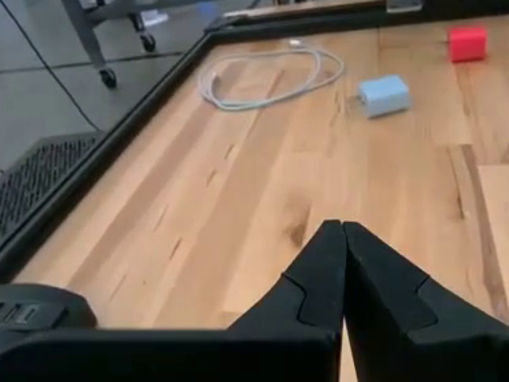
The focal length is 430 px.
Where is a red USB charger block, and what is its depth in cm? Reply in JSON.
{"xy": [468, 38], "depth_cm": 50.7}
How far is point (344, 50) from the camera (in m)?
0.617
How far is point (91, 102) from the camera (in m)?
2.649
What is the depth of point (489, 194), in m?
0.332
